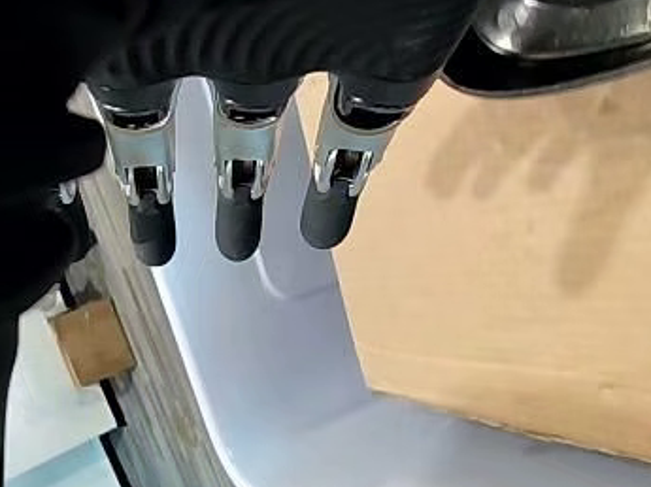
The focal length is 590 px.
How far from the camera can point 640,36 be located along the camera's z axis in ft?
0.73

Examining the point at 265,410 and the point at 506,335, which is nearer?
the point at 506,335

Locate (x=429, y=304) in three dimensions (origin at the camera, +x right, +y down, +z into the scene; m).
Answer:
(0.058, 0.036, 0.353)

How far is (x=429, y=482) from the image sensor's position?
341 millimetres

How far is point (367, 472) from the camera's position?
362mm

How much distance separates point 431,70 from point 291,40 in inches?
1.07

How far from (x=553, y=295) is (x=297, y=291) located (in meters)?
0.17

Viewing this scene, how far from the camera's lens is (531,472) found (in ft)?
1.06

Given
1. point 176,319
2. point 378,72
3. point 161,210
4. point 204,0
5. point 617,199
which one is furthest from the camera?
point 176,319

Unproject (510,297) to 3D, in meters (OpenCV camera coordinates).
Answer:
(0.088, 0.028, 0.312)

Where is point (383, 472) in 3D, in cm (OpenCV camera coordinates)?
(3.6, 14.0, 35.8)

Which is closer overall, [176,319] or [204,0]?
[204,0]

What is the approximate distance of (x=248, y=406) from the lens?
0.40 meters

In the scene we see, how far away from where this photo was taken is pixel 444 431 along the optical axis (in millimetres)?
373

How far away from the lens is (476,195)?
0.31m

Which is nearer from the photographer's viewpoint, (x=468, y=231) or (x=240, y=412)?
(x=468, y=231)

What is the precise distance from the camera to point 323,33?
0.275ft

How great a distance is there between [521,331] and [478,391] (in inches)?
1.98

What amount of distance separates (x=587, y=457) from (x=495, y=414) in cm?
4.7

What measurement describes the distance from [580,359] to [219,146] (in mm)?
216

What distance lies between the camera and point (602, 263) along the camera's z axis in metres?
0.28

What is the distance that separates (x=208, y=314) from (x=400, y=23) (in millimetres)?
320

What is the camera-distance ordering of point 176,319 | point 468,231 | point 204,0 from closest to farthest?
point 204,0, point 468,231, point 176,319
